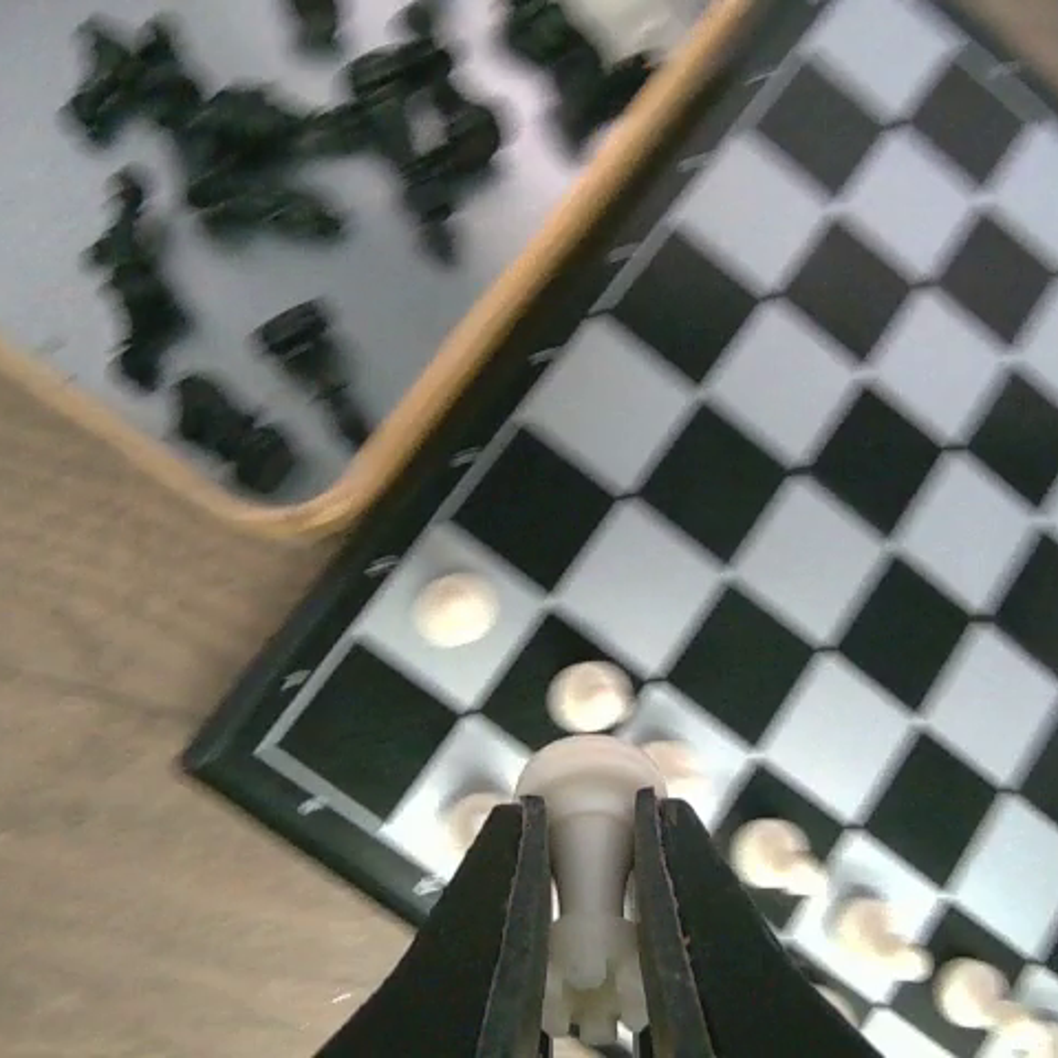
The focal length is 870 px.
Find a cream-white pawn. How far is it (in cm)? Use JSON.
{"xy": [455, 607], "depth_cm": 19.6}
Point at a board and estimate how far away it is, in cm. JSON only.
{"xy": [880, 441], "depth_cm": 22.4}
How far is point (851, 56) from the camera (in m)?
0.23
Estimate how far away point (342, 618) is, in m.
0.20
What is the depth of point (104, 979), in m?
0.20
